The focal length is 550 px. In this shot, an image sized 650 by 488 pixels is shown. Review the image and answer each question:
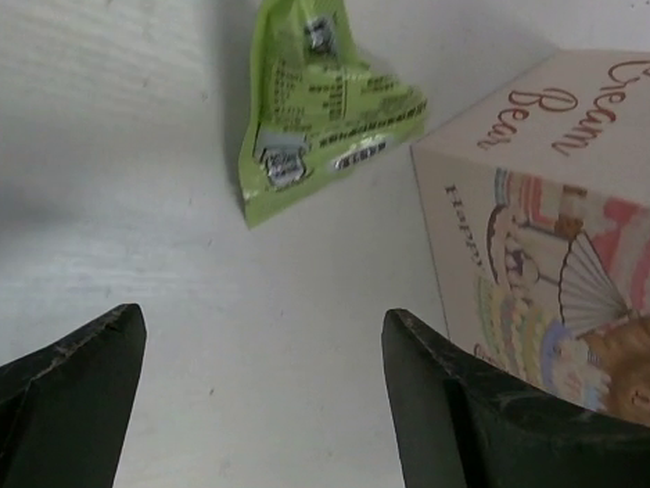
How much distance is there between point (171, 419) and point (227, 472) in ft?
0.16

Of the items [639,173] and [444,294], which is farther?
[444,294]

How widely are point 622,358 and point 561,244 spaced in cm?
4.8

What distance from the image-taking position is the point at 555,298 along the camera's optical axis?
224mm

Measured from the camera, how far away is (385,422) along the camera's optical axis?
313 mm

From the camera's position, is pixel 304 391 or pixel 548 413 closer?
pixel 548 413

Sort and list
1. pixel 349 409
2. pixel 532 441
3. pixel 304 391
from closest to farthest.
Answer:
pixel 532 441
pixel 304 391
pixel 349 409

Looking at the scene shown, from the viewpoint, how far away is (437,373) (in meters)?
0.10

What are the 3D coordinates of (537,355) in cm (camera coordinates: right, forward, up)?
(9.5, 25.2, -5.0)

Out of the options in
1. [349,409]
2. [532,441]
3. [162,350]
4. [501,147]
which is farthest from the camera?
[349,409]

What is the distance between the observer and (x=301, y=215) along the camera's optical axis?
230 mm

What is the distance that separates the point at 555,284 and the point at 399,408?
0.12 metres

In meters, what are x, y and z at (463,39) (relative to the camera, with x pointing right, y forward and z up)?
(0.062, 0.252, 0.092)

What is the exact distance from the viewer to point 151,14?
16.9 cm

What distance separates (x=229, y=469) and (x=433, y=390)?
0.603ft

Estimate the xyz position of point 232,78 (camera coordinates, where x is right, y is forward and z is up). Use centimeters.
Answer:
(-3.3, 19.2, 5.9)

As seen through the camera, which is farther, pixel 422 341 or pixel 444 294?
pixel 444 294

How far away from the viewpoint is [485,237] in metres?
0.24

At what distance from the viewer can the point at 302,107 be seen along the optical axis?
18.1 centimetres

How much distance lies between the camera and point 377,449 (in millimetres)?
317

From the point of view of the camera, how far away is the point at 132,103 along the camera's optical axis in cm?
17.4

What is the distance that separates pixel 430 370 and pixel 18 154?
5.34 inches

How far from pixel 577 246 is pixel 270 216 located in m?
0.12
